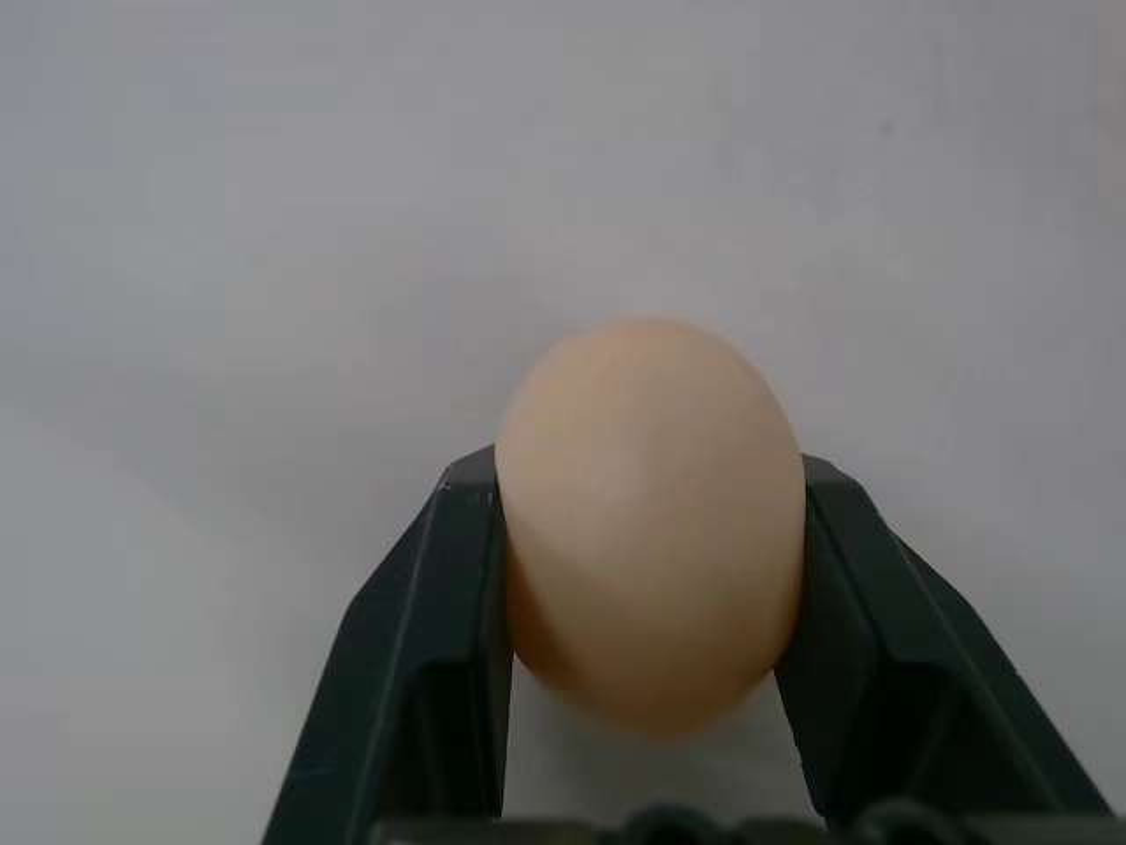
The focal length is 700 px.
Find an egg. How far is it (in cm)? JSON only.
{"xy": [651, 476], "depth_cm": 6.7}
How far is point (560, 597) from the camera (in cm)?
6.9
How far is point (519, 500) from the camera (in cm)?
7.1
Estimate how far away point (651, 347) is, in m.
0.074
